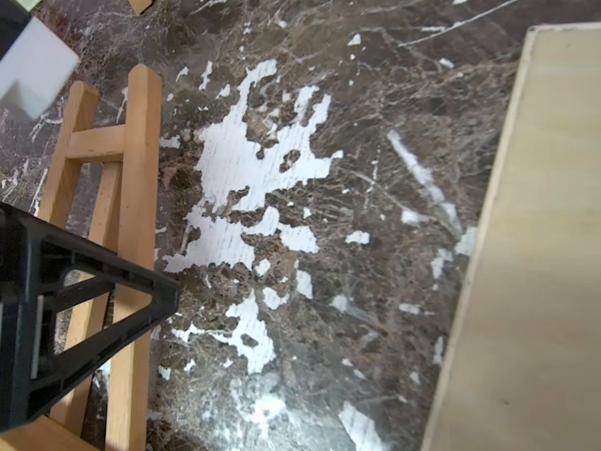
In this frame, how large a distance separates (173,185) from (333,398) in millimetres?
160

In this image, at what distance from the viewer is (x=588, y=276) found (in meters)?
0.137

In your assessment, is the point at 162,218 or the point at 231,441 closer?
the point at 231,441

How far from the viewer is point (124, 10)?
307 mm

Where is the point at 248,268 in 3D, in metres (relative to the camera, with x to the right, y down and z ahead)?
(-0.031, 0.023, 0.198)

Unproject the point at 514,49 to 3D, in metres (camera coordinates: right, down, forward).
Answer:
(0.093, -0.072, 0.170)

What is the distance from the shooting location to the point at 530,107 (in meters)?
0.157

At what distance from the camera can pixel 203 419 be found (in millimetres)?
189

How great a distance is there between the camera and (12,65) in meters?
0.119

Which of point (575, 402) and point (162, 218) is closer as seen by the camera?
point (575, 402)

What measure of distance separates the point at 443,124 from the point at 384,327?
0.092m

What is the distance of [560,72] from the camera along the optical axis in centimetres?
15.6

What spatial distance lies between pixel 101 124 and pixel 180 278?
0.528ft

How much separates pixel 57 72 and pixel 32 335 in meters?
0.093

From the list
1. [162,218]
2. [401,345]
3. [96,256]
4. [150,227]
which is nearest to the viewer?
[96,256]

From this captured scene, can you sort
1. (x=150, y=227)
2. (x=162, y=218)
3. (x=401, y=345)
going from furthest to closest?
1. (x=162, y=218)
2. (x=150, y=227)
3. (x=401, y=345)

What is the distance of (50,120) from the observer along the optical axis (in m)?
0.320

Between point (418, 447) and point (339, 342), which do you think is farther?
point (339, 342)

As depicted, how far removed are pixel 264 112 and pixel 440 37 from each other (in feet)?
0.322

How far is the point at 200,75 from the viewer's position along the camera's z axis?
0.813 feet

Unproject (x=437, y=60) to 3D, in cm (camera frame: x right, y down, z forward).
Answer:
(6.5, -7.4, 18.3)

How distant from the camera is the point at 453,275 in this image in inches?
6.24

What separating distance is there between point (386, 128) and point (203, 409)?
0.561 feet
